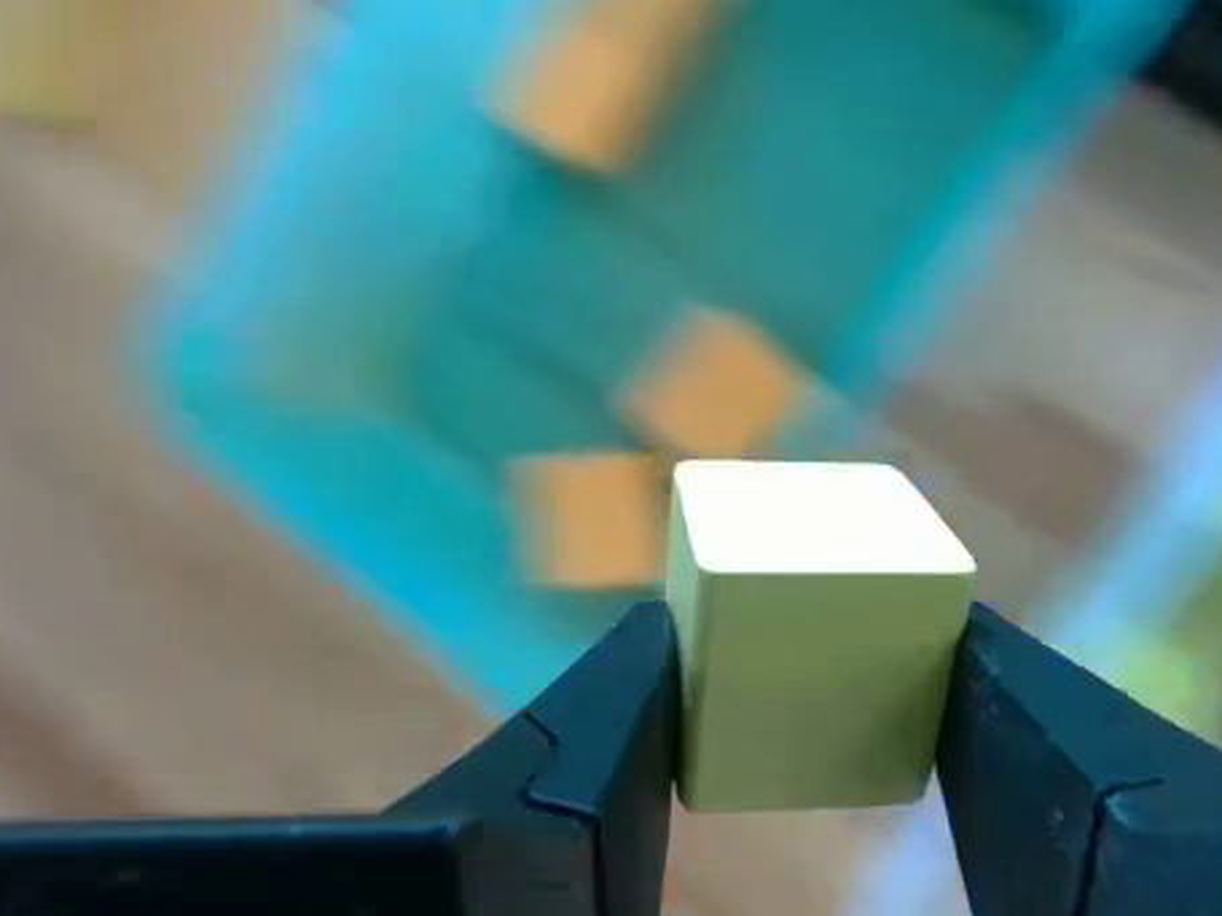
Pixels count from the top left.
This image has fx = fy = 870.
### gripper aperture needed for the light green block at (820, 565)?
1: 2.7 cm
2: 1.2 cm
1

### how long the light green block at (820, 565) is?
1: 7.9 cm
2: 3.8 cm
2

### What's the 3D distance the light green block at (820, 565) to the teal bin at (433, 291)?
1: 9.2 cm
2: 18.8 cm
2

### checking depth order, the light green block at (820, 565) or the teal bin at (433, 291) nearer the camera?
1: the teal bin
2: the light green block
2

